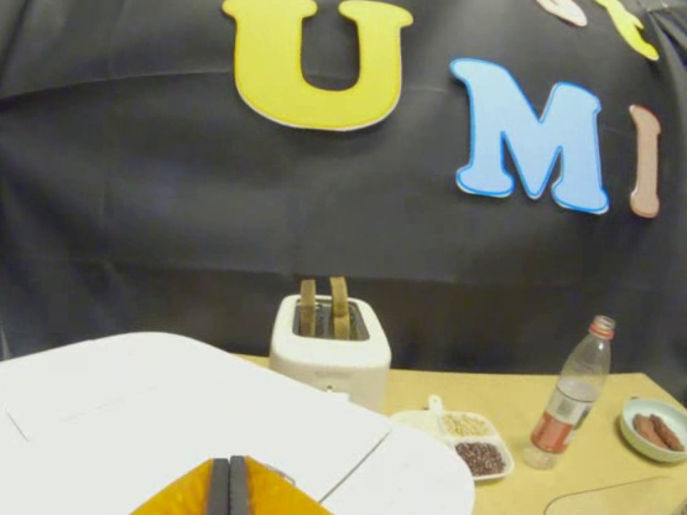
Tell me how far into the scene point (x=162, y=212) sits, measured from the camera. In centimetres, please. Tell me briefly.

It's 64.0 cm away.

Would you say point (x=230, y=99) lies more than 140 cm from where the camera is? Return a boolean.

false

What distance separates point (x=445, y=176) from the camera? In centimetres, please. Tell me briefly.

Roughly 69.7 cm.

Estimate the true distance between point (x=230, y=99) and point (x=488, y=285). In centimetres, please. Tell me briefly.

60.9 cm

